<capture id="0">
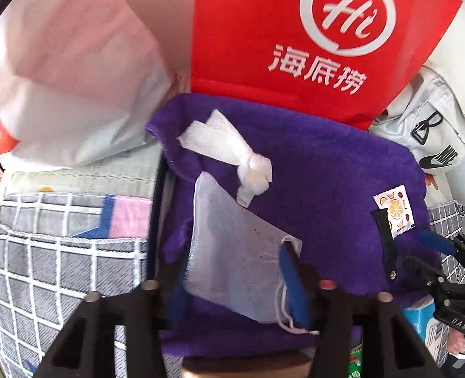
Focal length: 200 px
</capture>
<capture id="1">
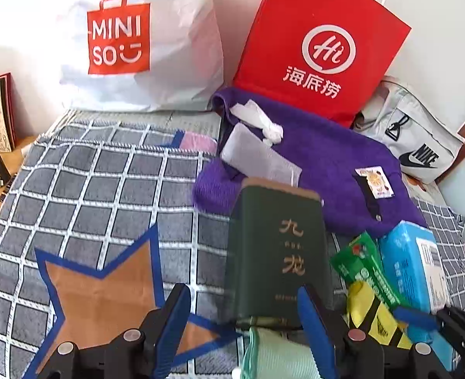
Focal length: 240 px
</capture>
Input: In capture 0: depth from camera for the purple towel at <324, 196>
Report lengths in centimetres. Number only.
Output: 19.2
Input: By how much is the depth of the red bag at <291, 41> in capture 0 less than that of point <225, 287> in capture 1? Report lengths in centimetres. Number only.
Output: 6.6
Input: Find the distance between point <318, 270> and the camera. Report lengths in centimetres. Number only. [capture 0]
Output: 15.9
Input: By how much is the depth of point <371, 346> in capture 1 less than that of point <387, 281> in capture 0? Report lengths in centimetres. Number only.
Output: 10.9
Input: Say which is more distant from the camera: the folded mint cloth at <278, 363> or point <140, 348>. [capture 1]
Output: folded mint cloth at <278, 363>
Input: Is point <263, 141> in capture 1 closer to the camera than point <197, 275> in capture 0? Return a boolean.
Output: false
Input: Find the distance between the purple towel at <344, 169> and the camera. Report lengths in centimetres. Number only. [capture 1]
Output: 36.3
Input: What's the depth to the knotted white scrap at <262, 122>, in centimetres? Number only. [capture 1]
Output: 34.6
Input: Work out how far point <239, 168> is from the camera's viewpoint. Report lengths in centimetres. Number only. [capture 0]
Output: 17.5
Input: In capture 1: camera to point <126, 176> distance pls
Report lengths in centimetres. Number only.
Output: 24.7
